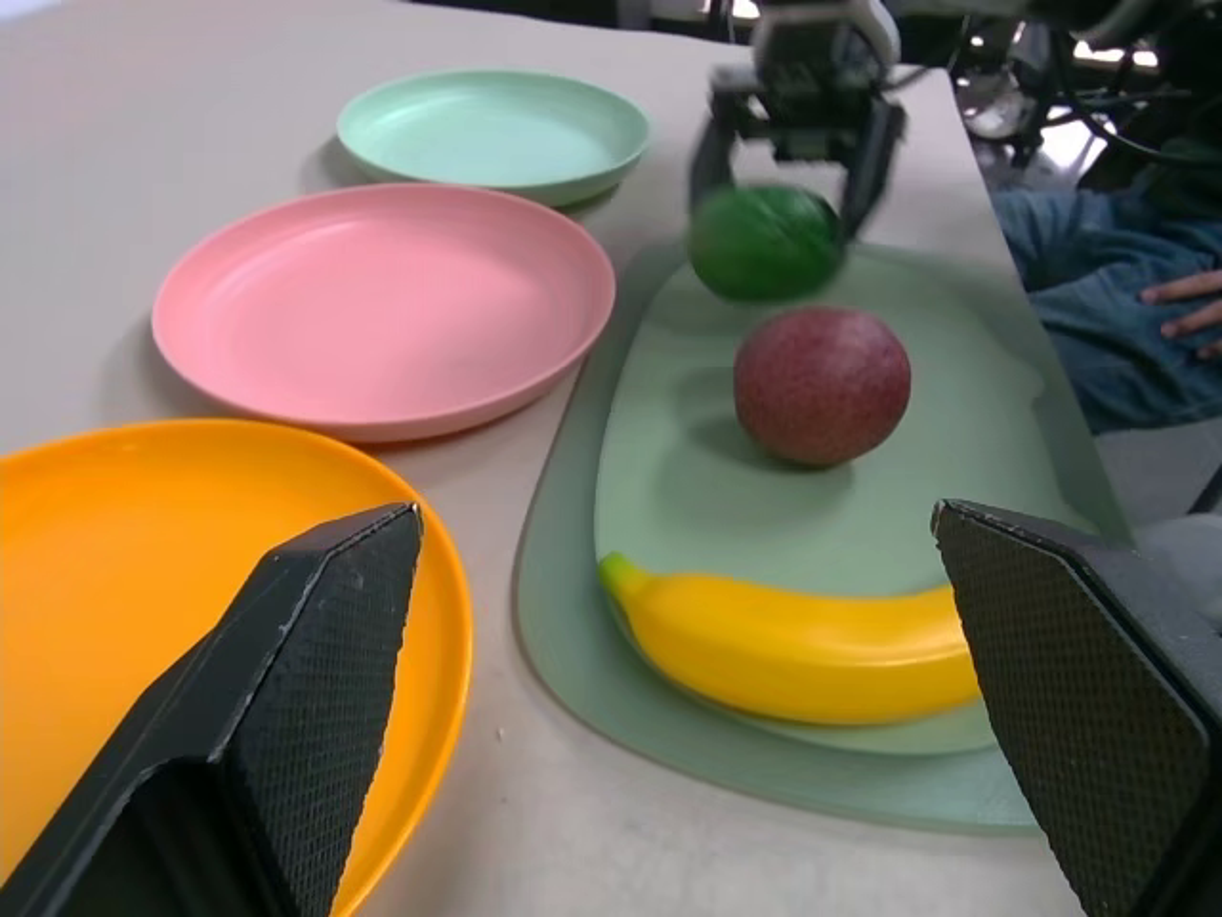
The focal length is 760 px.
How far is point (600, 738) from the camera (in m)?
0.21
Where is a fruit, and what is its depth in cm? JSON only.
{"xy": [821, 373], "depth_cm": 25.1}
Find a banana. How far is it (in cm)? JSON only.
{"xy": [829, 660], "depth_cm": 19.2}
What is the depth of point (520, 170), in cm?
46.2
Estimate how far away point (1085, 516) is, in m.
0.27
